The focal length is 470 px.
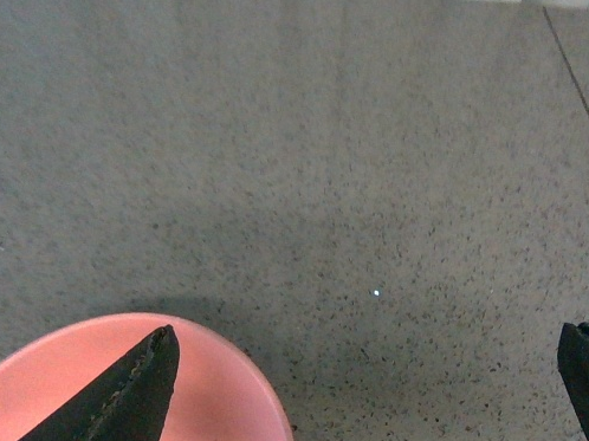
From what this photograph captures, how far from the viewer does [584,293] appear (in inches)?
10.48

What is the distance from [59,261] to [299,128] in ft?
0.616

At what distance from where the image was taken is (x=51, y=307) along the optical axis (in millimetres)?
273

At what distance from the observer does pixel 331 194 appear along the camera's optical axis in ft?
1.045

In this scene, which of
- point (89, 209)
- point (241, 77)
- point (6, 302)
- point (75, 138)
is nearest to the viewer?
point (6, 302)

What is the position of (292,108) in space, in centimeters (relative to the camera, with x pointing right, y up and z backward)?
(-0.1, 8.8, -37.4)

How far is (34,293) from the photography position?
280 millimetres

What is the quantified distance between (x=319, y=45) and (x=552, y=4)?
25.3 centimetres

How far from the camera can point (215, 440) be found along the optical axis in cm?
22.2

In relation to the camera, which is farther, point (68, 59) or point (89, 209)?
point (68, 59)

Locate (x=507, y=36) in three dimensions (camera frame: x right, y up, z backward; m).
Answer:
(0.197, 0.171, -0.427)

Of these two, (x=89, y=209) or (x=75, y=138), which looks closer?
(x=89, y=209)

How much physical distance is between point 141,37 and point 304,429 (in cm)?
37.3

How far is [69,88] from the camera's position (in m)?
0.398

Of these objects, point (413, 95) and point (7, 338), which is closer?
point (7, 338)

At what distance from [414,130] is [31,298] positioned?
0.917ft

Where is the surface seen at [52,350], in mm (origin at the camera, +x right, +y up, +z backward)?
(-102, -55, -201)

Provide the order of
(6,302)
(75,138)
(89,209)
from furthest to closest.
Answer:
1. (75,138)
2. (89,209)
3. (6,302)

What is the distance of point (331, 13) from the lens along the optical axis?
0.455m

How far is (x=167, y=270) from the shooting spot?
11.27 inches

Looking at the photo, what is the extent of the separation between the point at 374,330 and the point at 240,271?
8.6 centimetres

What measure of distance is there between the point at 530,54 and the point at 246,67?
0.823 ft

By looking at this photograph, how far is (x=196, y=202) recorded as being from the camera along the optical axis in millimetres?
318
